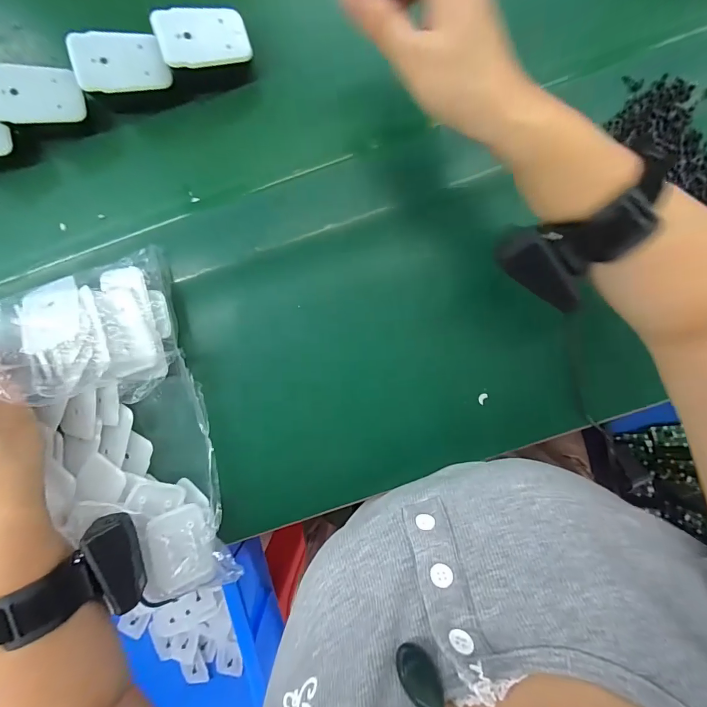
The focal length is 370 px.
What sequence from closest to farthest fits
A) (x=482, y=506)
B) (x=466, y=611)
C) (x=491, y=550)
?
(x=466, y=611), (x=491, y=550), (x=482, y=506)

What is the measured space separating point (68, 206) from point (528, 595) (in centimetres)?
46.5

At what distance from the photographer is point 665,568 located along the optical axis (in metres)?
0.170

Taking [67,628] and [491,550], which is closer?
[491,550]

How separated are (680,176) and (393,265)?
249mm

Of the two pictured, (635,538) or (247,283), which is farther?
(247,283)

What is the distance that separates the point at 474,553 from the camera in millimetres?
200

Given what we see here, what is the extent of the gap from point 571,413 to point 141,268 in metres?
0.394

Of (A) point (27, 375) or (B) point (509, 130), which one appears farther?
(A) point (27, 375)

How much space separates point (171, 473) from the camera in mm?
339

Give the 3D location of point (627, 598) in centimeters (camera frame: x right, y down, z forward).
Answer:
(11.7, 10.4, 15.6)

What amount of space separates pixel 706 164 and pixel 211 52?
0.412 m

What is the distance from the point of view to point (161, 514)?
0.306 meters

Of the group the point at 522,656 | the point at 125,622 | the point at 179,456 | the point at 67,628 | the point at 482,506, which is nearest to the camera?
the point at 522,656

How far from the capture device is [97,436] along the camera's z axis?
0.323 meters

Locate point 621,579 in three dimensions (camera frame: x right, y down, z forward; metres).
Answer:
(0.121, 0.102, 0.165)

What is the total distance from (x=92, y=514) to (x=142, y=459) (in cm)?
5.3

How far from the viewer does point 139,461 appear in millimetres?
330

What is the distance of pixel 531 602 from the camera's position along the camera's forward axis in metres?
0.173

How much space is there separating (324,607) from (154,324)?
0.817ft

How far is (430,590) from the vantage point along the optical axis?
0.620 feet

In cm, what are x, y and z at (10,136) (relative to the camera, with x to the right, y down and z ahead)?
(-28.2, -17.8, 30.1)

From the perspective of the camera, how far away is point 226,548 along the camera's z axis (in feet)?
1.077
